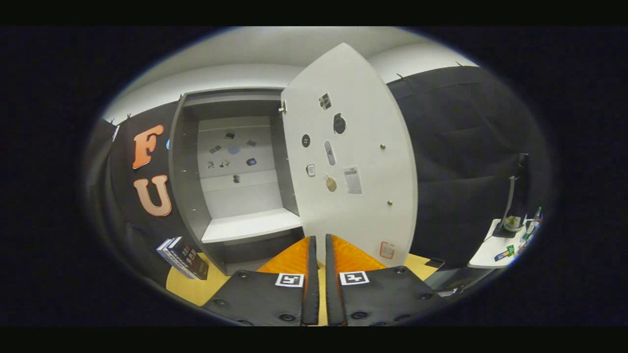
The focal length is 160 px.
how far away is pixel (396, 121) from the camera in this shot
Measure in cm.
approximately 17.9 cm

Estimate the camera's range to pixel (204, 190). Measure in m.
approximately 0.611 m

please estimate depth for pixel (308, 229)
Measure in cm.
approximately 49.2 cm

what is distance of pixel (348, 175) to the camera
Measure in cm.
approximately 28.6 cm

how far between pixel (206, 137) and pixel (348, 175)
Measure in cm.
approximately 70.6 cm

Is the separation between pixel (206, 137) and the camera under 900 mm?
yep

